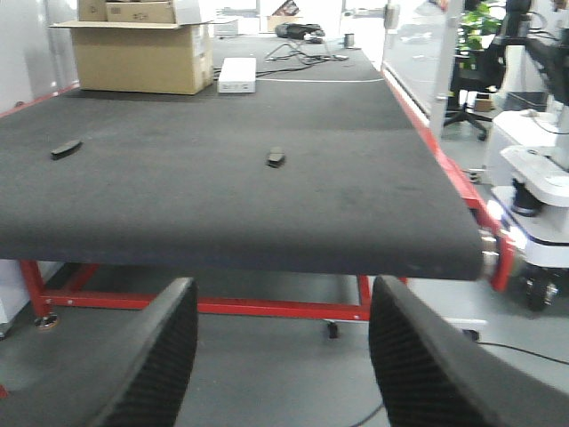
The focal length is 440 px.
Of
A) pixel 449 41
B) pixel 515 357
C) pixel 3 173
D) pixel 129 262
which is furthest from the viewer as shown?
pixel 515 357

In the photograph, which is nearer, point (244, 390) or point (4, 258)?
point (4, 258)

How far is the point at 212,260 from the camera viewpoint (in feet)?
2.487

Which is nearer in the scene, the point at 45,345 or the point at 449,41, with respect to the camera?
the point at 449,41

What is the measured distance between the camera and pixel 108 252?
771mm

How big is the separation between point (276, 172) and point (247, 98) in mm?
736

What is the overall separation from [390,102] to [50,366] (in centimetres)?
148.7

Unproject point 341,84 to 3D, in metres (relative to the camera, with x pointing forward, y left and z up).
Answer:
(1.839, -0.242, 0.482)

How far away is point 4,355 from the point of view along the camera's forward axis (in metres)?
1.564

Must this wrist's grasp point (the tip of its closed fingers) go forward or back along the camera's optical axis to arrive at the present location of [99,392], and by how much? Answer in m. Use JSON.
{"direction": "back", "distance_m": 0.055}

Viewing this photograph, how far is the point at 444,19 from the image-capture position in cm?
120.9

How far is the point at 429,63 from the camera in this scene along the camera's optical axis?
4.461 ft

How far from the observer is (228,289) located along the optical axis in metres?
1.853

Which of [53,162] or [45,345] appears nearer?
[53,162]

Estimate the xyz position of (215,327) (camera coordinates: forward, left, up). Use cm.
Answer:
(168.1, 26.0, -48.9)

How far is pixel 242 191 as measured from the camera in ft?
2.879

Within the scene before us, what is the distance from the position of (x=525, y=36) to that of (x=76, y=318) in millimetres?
2150

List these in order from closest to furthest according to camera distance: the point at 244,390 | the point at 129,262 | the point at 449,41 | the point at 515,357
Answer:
the point at 129,262 → the point at 449,41 → the point at 244,390 → the point at 515,357

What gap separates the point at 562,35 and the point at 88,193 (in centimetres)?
167.2

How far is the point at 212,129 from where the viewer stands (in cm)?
125.5

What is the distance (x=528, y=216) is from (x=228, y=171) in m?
1.444

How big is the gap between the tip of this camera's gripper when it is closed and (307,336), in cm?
158.6

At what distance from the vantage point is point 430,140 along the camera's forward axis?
1.164m

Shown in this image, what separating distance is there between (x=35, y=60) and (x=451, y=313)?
6.104 ft

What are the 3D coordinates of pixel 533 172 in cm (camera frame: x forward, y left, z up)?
(173.9, -98.3, 11.0)

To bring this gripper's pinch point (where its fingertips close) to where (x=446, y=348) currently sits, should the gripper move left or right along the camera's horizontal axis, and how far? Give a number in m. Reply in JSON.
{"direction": "right", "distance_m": 0.030}

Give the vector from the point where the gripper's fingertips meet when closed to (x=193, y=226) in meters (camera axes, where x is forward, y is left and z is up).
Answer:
(0.651, 0.159, -0.017)
